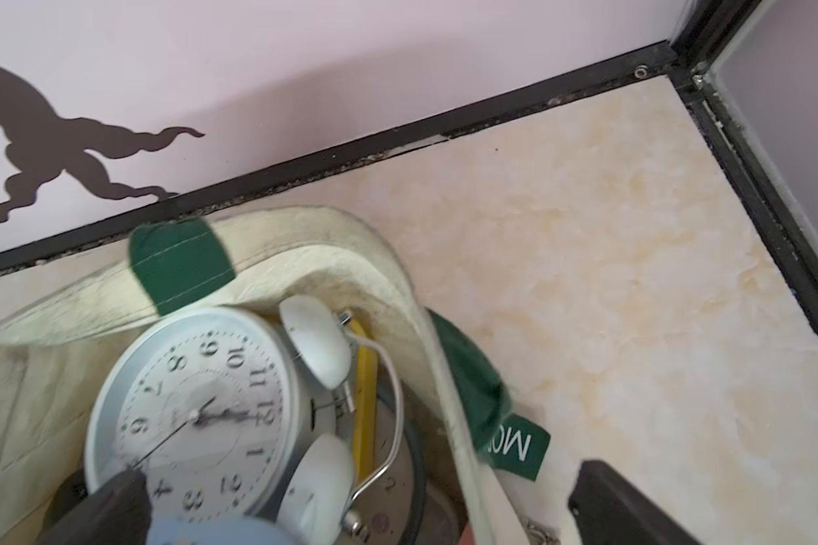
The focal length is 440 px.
**Question:** To centre the canvas bag near (33, 369) in the frame, would a right or left pan of the camera help?
**Answer:** Left

**Question:** Relative to the alarm clock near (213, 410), is the camera's pointing error a leftward one?
**Answer:** No

**Question:** As the camera sees it, are both 'the gripper isn't left of the alarm clock' and 'the alarm clock isn't right of the gripper' true?
**Answer:** Yes

